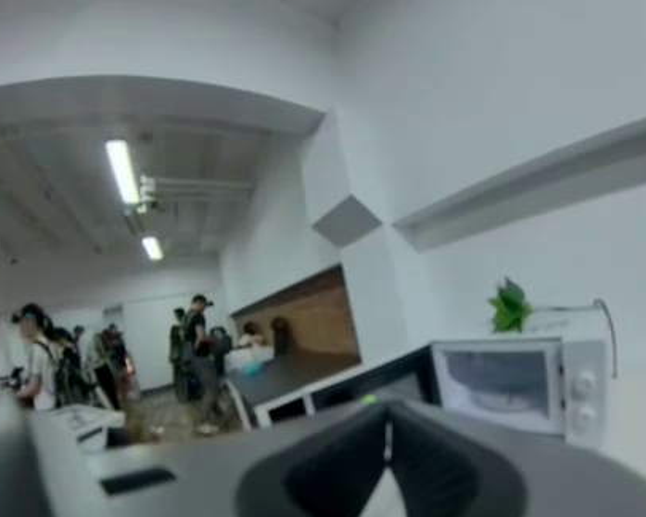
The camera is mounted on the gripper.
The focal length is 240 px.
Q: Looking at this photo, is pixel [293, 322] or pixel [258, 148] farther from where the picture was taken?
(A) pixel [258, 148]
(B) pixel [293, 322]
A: A
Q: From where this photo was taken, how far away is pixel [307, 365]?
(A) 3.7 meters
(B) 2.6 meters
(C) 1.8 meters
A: C
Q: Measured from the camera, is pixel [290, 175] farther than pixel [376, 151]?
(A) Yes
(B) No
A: A
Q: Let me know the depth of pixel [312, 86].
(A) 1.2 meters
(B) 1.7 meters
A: A
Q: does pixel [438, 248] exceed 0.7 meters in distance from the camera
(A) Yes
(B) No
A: A
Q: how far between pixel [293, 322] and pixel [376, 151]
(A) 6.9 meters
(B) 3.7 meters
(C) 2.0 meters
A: C
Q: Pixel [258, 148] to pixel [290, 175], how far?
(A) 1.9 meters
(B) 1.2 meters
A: B
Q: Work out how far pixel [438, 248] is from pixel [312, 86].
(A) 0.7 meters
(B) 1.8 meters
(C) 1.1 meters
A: C
